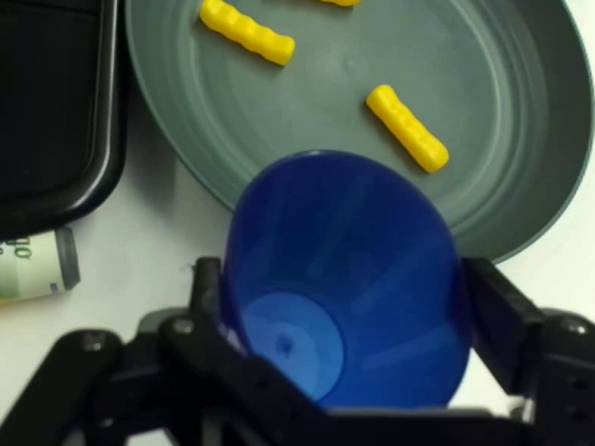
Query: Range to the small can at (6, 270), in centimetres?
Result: 20.3 cm
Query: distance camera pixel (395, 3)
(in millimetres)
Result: 336 mm
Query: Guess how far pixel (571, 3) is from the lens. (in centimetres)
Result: 39.3 cm
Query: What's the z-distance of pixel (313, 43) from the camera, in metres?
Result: 0.309 m
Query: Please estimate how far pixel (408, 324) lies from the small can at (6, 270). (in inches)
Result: 5.8 in
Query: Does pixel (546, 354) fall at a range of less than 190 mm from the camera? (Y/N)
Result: Y
